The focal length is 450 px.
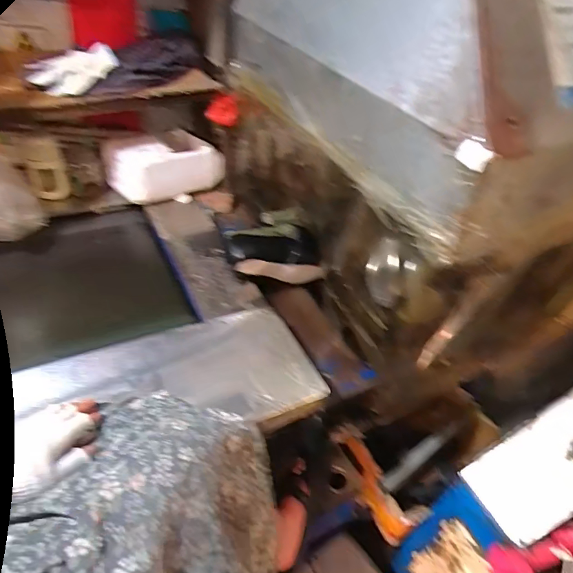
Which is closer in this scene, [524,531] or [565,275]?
[524,531]

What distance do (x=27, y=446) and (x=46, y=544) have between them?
0.17 m

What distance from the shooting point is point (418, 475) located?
107.9cm

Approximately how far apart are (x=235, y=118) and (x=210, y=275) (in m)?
0.39

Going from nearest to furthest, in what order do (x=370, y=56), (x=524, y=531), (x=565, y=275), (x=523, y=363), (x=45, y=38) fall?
(x=524, y=531) < (x=565, y=275) < (x=45, y=38) < (x=370, y=56) < (x=523, y=363)

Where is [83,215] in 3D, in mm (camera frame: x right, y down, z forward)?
(-481, -168, 1059)

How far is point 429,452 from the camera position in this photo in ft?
3.53

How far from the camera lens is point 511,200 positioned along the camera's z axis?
1.857 ft

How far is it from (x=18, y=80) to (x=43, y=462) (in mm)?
765

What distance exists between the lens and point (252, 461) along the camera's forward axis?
1.982 feet

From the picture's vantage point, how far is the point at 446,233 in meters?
0.59

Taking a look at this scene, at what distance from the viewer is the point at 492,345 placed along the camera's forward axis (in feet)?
3.23

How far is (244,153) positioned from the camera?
1356 millimetres

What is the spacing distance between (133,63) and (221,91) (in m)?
0.19

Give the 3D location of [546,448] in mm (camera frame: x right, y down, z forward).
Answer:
(439, 274, 753)

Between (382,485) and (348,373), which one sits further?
(382,485)

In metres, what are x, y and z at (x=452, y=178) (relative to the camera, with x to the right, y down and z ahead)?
(0.207, -0.135, 0.558)

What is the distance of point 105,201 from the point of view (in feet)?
3.58

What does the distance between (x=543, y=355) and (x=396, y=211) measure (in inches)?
33.79

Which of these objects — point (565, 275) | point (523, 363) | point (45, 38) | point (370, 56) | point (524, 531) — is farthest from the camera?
point (523, 363)

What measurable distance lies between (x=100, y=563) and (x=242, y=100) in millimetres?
871

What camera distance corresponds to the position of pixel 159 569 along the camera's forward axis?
0.45m

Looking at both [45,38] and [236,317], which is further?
[45,38]
